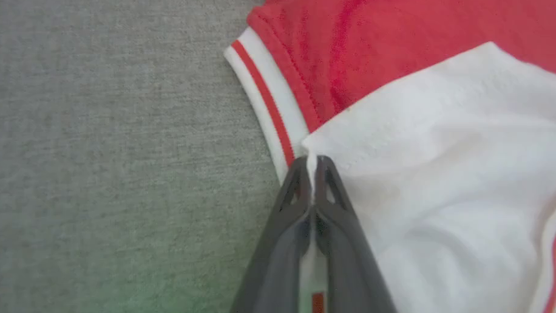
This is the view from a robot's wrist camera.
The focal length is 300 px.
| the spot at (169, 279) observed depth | 8.7 cm. |
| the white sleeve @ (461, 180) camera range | 9.7 cm. |
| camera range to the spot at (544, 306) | 9.0 cm. |
